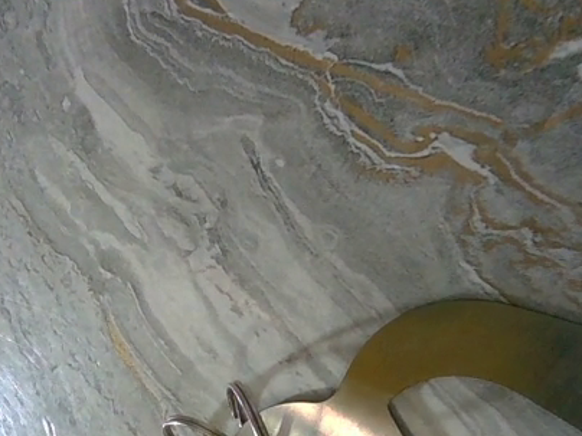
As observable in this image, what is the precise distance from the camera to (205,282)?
0.391ft

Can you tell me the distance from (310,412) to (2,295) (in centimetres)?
8.9

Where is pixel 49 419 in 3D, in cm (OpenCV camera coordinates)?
(-6.6, 5.5, 14.4)

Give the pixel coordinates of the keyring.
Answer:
(345, 428)

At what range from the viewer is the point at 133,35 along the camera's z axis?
0.381ft

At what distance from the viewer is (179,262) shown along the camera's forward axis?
0.121 metres

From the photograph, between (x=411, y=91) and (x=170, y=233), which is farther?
(x=170, y=233)

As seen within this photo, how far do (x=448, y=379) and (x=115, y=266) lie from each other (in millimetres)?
76

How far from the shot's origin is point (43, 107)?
0.419 feet

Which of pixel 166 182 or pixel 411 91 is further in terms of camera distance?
pixel 166 182

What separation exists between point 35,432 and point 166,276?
2.72 inches

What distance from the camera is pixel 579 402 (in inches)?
3.76

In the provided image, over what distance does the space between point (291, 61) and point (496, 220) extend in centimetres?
4.5

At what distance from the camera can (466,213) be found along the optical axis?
0.098 m

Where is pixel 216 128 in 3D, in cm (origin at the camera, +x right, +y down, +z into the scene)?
(-1.5, -1.8, 11.3)

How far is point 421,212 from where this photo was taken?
101 mm

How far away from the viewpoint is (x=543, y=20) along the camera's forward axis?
9.0 cm
